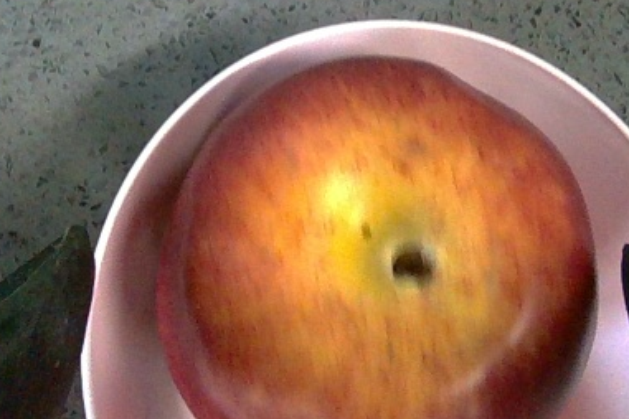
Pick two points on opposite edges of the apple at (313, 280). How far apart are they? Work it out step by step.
True size ≈ 6.7 cm
Endpoints: (157, 280), (595, 280)
Apparent size = 595 − 157 = 438 px
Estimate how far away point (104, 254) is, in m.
0.106
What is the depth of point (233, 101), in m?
0.125
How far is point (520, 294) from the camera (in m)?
0.091
